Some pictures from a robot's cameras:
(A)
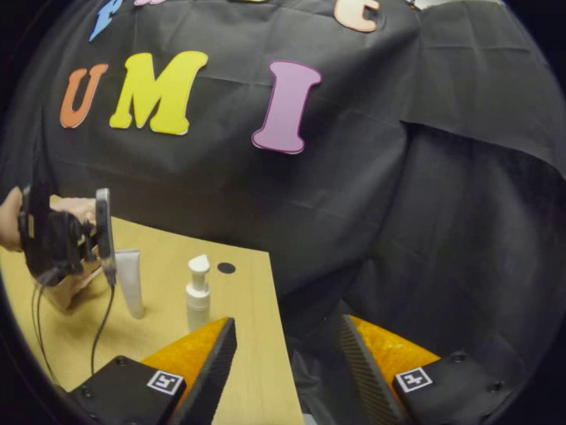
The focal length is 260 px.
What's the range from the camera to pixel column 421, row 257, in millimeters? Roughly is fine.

about 712 mm

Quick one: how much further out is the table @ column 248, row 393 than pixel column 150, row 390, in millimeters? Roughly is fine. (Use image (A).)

about 271 mm

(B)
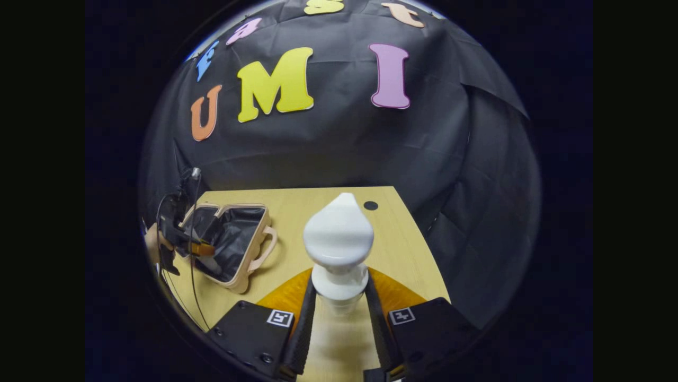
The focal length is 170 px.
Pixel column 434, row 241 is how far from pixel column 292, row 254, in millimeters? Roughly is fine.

about 911 mm

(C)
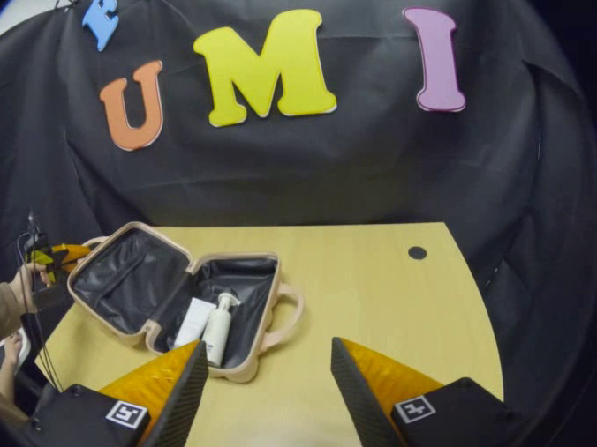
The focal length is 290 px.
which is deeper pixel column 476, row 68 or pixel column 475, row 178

pixel column 475, row 178

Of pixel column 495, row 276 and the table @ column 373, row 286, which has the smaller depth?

the table @ column 373, row 286

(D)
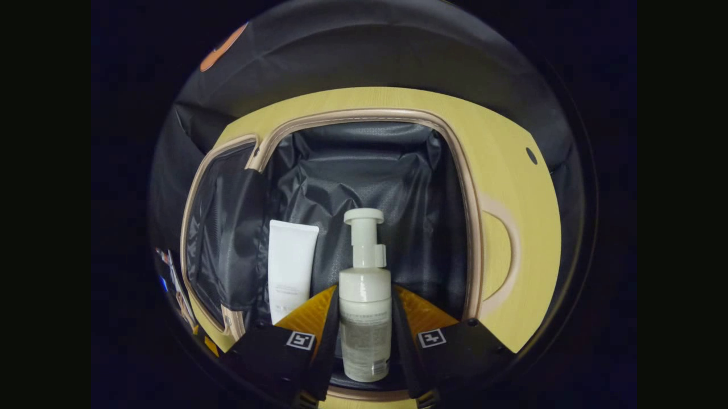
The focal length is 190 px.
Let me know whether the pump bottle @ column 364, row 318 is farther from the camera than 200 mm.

no

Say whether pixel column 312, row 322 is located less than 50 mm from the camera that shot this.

no

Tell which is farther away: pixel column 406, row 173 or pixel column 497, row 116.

pixel column 497, row 116

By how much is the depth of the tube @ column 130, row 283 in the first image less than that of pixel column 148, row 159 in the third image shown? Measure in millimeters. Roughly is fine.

481 mm

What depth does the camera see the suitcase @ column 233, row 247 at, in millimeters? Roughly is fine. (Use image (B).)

about 431 mm

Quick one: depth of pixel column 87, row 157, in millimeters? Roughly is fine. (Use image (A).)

about 685 mm

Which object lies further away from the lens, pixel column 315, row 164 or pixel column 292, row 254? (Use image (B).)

pixel column 315, row 164

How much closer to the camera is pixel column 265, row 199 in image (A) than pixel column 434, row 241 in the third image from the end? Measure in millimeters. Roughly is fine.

156 mm

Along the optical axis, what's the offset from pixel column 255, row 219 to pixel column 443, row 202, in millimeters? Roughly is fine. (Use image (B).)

about 301 mm

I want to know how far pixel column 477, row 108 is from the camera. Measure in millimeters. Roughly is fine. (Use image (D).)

about 277 mm

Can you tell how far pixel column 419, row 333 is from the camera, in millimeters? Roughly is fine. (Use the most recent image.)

about 72 mm

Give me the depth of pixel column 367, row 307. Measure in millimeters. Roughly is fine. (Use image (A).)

about 850 mm

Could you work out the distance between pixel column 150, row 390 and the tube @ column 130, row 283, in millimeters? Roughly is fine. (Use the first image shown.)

about 397 mm

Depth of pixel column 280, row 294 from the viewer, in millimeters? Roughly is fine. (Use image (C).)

about 602 mm

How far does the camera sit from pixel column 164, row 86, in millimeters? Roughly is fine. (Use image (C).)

about 707 mm

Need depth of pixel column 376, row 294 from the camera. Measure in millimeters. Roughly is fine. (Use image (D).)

about 112 mm

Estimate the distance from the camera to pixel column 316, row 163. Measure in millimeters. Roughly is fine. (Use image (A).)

about 797 mm

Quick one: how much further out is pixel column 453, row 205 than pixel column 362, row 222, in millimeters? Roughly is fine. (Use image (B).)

about 723 mm

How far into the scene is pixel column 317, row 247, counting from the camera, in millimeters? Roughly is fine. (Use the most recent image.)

about 196 mm

